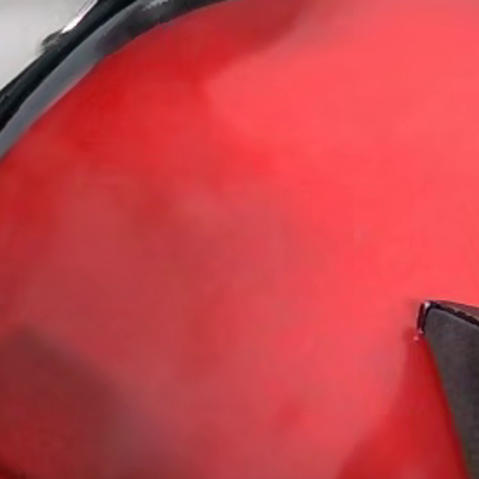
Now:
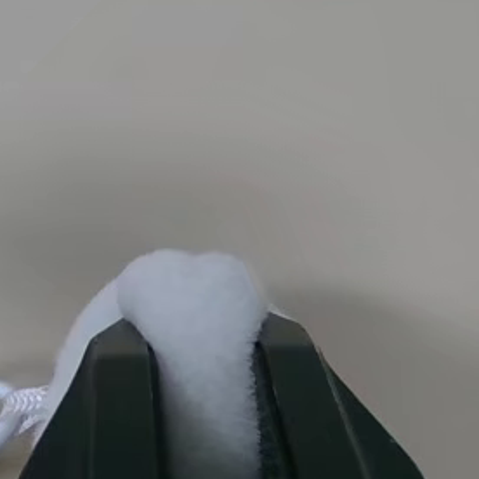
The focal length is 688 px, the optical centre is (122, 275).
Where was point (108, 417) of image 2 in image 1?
on the gripper
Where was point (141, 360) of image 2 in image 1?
on the gripper
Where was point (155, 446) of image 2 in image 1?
on the gripper
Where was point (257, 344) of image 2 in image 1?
on the gripper
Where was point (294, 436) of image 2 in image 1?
on the gripper
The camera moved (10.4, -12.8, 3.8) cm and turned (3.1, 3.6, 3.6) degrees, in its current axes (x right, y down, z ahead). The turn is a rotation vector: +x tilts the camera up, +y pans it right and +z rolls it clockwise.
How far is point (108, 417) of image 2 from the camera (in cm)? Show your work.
In image 1: it moves with the camera, so can't triangulate
Depth ~ 6.6 cm
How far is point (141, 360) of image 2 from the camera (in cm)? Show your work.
In image 1: it moves with the camera, so can't triangulate
Depth ~ 7.5 cm
